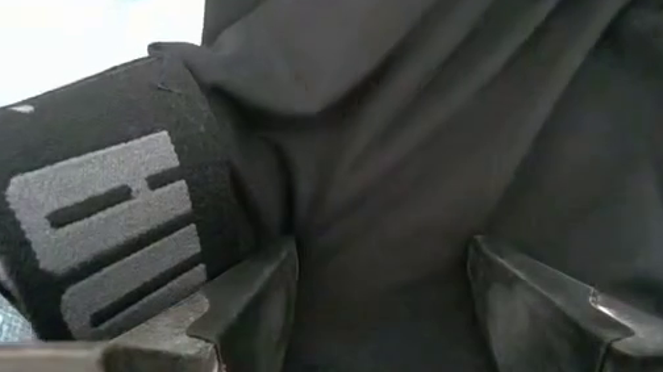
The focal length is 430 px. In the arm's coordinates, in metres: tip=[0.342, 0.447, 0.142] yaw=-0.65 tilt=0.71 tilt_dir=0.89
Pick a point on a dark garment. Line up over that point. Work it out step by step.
Dark garment: at (496, 88)
Where the gripper would land: (379, 258)
Gap right in the picture ≈ 0.031 m
Gap up in the picture ≈ 0.042 m
Picture right, in the arm's axes = (cos(yaw), sin(yaw)) = (cos(-0.65), sin(-0.65)) = (0.796, -0.605)
Picture up, in the arm's axes = (-sin(yaw), cos(yaw)) = (0.605, 0.796)
Move = gap right * picture right + gap up * picture up = 0.031 * (0.796, -0.605) + 0.042 * (0.605, 0.796) = (0.050, 0.015) m
New position = tip + move = (0.342, 0.447) + (0.050, 0.015) = (0.392, 0.462) m
Distance to move = sqrt(0.050^2 + 0.015^2) = 0.052 m
Already lined up (within 0.02 m)? 0.052 >= 0.02, so no
